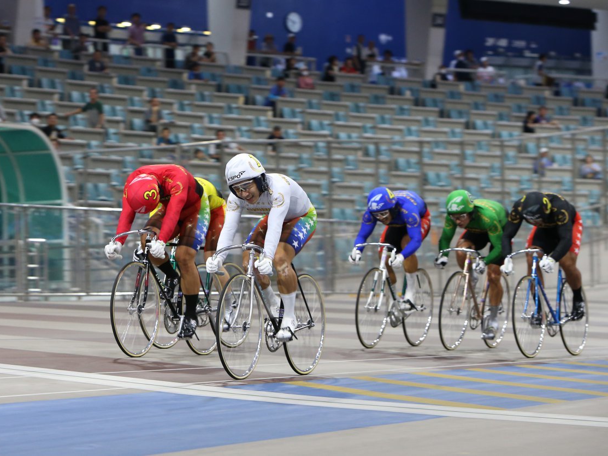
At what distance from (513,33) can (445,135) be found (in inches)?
710

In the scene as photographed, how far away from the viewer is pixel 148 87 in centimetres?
2223

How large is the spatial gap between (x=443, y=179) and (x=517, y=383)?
11178 millimetres

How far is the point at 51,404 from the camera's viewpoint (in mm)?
6327

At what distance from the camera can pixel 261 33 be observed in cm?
3505

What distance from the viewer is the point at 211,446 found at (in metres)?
5.23

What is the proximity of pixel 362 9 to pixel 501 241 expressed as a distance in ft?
92.6

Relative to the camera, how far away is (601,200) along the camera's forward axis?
22008 millimetres

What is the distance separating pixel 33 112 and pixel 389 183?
6925 millimetres

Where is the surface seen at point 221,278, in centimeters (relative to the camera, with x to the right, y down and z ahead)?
(-74, 45, 883)

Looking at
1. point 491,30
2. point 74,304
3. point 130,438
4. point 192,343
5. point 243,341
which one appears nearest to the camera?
point 130,438

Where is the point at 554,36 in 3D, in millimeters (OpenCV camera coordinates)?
(10482, -8010, 41312)

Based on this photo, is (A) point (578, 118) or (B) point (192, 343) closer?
(B) point (192, 343)

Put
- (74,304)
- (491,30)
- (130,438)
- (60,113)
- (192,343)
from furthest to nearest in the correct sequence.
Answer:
(491,30), (60,113), (74,304), (192,343), (130,438)

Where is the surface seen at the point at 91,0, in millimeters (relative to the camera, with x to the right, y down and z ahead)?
(-6778, -7249, 31367)

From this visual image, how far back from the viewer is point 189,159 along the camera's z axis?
1641 cm

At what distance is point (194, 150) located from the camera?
16.4 metres

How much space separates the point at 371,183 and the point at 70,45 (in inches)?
334

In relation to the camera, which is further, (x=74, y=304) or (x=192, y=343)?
(x=74, y=304)

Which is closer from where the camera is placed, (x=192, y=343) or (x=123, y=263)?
(x=192, y=343)

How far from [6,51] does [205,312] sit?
13142mm

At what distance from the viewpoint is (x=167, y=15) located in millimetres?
33442

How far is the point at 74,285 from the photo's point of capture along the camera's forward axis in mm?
15791
